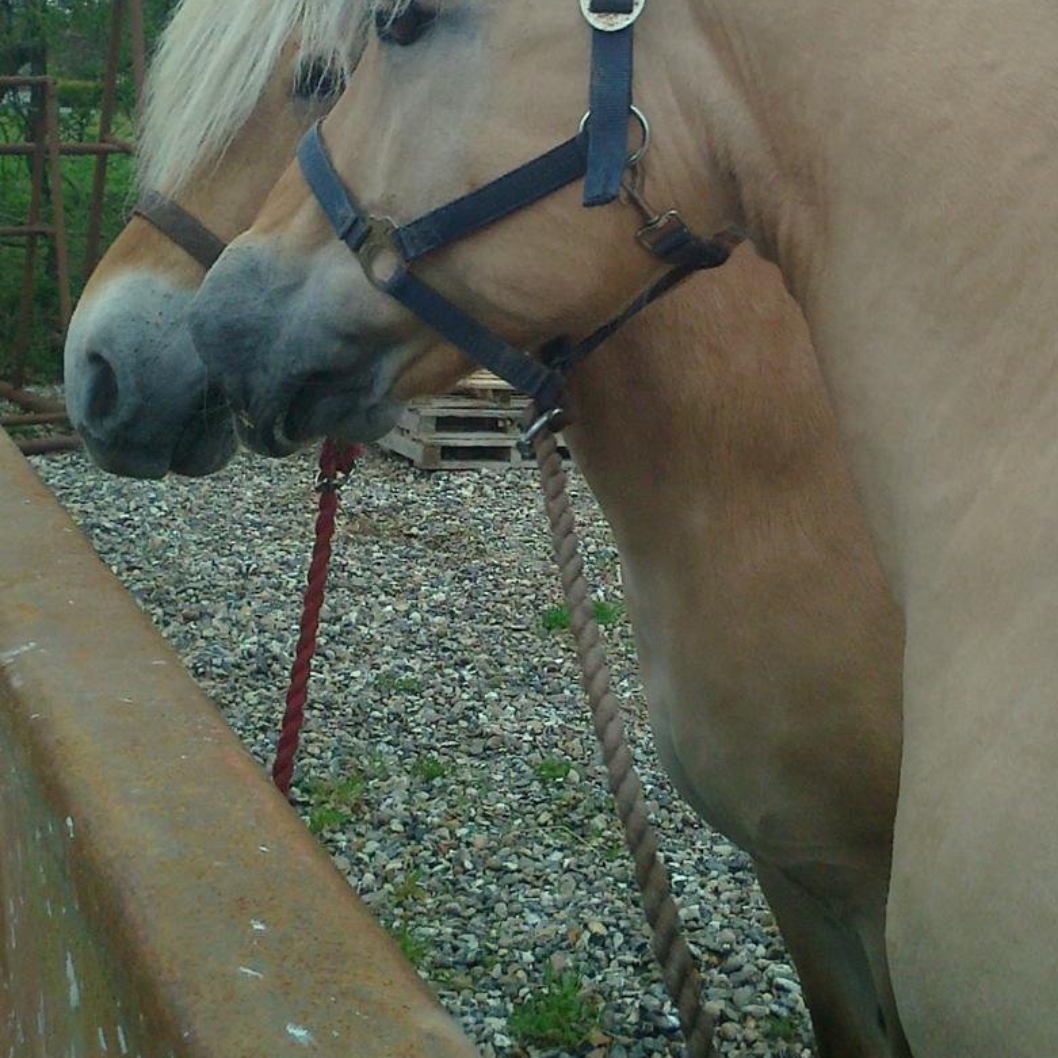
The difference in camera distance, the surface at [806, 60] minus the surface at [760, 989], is -4.0 feet.
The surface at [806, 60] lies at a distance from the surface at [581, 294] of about 0.9 feet.
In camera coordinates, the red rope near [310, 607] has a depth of 6.8 feet.
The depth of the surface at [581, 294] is 4.9 feet.
